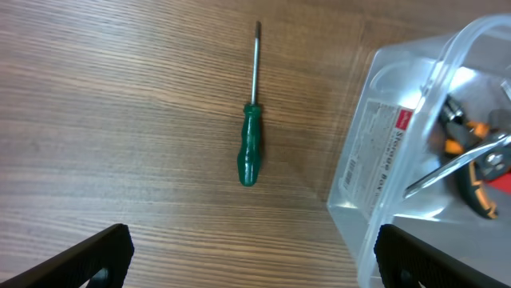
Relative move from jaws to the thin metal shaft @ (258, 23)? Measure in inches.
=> Right 0.1 in, up 2.7 in, forward 6.2 in
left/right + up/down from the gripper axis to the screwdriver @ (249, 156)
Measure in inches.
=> Left 0.2 in, down 1.4 in
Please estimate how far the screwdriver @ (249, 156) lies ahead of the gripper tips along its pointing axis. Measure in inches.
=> Roughly 4.9 in
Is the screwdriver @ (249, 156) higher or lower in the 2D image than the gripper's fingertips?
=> Higher
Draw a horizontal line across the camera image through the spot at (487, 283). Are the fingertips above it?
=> Yes
